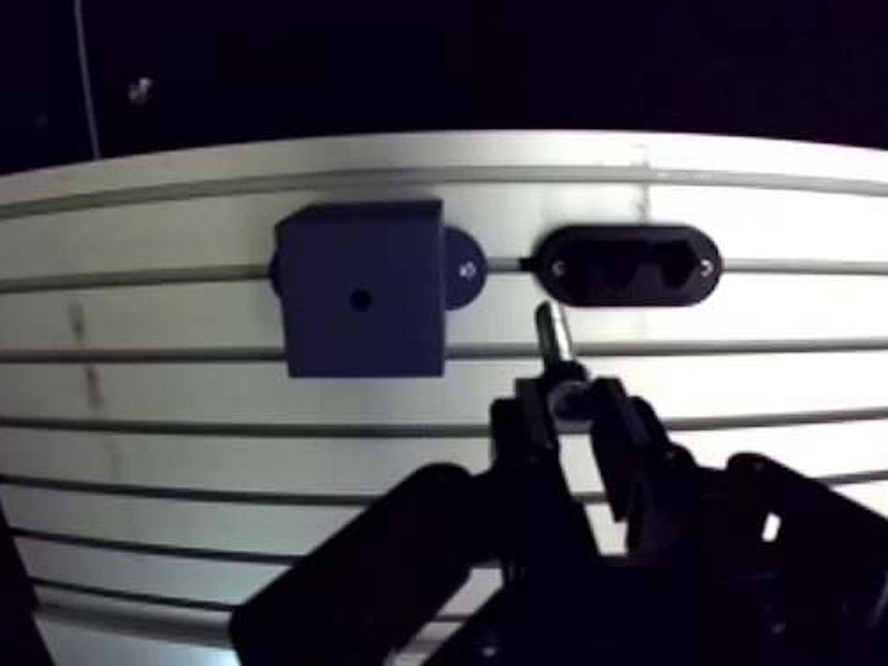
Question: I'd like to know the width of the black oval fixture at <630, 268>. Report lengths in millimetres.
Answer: 44 millimetres

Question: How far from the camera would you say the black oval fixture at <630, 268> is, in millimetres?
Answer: 351 millimetres

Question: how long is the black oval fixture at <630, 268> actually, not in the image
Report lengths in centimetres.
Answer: 11 centimetres

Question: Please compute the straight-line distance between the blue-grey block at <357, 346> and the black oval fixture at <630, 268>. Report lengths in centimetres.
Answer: 15 centimetres

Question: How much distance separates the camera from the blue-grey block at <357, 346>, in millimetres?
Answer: 313 millimetres

